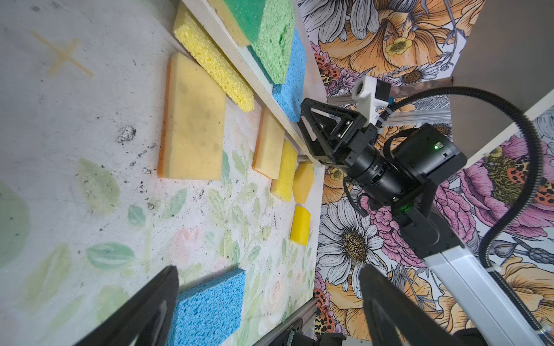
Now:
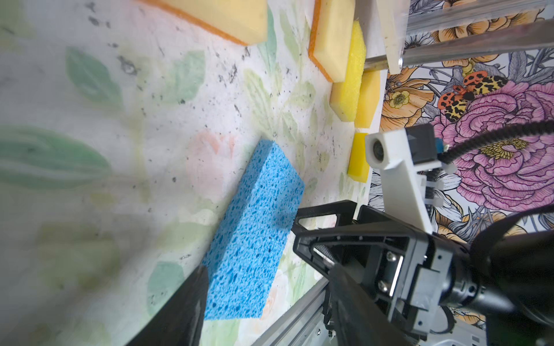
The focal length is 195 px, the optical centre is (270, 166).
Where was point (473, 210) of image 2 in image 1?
[394, 267]
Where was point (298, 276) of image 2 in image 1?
[242, 332]
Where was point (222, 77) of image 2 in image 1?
[195, 197]
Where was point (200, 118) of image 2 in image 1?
[180, 222]
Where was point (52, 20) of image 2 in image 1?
[127, 196]
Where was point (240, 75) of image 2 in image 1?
[205, 193]
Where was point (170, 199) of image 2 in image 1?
[158, 270]
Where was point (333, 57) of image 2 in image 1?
[267, 169]
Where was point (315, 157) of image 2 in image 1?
[258, 231]
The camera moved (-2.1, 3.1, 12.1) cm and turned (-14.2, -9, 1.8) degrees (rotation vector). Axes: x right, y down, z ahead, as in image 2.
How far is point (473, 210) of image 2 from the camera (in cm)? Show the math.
Same point in image 1: (394, 267)
Lens distortion: small, but non-square pixels can throw off triangulation
Depth ≈ 56.3 cm
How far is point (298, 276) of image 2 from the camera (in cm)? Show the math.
Same point in image 1: (242, 332)
Lens distortion: small, but non-square pixels can throw off triangulation
Depth ≈ 26.1 cm
